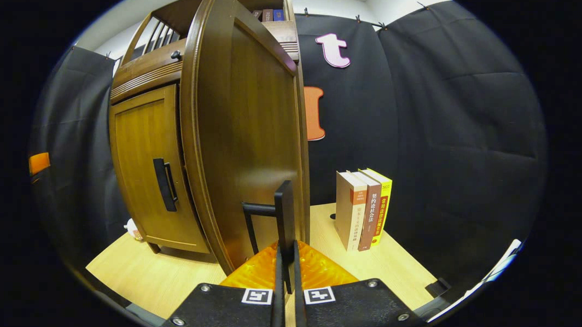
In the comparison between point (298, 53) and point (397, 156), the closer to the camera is point (298, 53).
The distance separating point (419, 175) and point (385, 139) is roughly 32.6 centimeters.
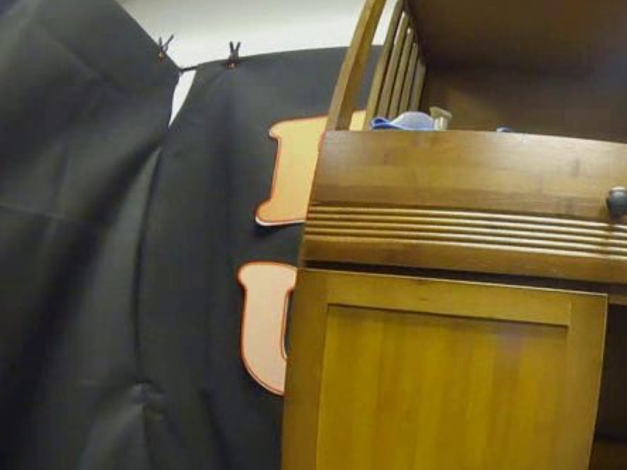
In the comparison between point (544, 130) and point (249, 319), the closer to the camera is point (544, 130).
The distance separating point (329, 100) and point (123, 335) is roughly 82.8 centimeters.
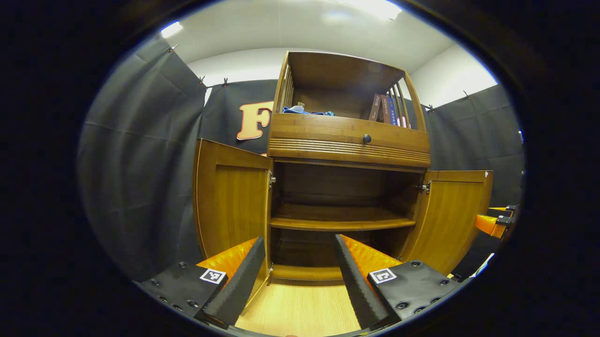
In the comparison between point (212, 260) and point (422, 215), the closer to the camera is point (212, 260).
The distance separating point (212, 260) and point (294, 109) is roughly 58.6 centimeters.
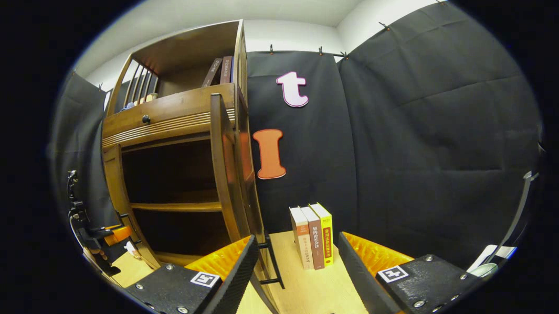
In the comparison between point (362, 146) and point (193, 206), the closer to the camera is point (193, 206).
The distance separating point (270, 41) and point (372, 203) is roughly 169.4 centimeters.
